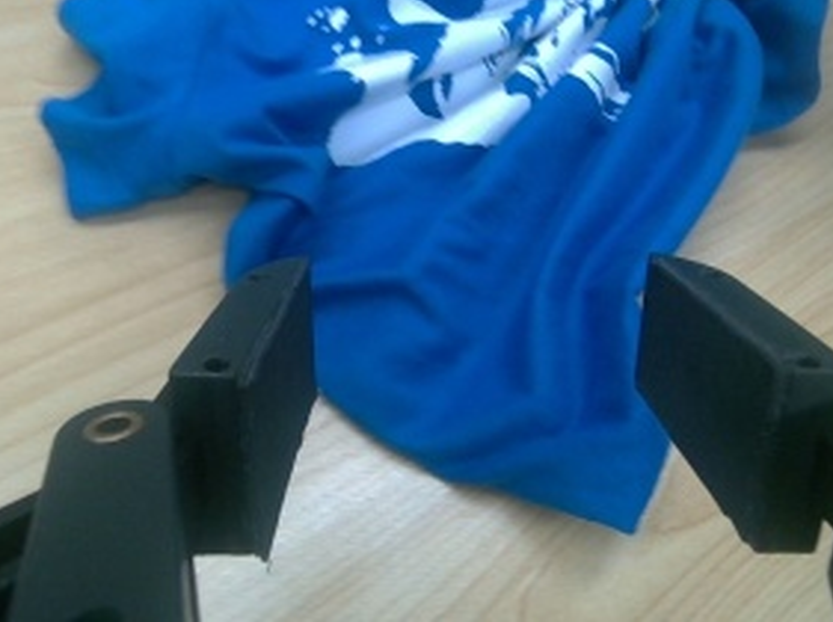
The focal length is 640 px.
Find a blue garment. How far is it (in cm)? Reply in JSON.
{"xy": [475, 84], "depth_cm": 22.7}
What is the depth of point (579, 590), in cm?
15.4
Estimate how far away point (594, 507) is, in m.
0.158
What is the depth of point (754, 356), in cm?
7.4
